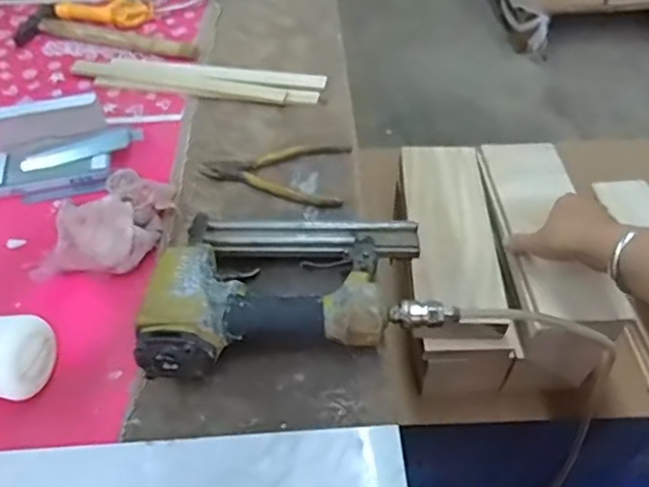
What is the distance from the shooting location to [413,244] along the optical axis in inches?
21.38

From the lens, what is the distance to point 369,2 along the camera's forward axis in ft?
7.593

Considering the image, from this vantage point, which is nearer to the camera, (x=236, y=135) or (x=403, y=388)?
(x=236, y=135)

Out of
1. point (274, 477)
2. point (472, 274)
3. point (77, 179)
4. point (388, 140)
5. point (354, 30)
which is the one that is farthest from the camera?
point (354, 30)

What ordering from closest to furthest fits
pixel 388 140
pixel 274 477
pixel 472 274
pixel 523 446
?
pixel 274 477 → pixel 472 274 → pixel 523 446 → pixel 388 140

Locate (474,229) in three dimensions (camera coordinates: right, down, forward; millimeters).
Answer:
(183, -17, 729)

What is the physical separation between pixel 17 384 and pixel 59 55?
1.608 feet

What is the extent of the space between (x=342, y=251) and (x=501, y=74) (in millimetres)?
1470

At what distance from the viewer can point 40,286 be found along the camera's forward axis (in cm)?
55.2

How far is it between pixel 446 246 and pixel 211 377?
34.7 cm

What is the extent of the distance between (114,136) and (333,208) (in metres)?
0.261

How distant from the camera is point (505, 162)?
0.783 m

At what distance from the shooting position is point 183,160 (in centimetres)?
65.0

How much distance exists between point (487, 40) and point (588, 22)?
1.035ft

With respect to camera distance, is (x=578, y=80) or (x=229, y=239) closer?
(x=229, y=239)

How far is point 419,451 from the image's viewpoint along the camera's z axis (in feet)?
3.054

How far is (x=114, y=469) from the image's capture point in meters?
0.432

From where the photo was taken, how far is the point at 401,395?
2.470 feet

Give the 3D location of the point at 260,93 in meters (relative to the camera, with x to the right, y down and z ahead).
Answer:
(-0.077, -0.179, 0.712)

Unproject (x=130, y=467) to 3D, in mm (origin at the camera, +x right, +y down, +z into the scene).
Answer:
(-141, 163, 433)

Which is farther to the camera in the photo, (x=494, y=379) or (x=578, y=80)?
(x=578, y=80)

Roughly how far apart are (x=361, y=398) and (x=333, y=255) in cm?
12.9

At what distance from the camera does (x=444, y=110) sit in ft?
5.799
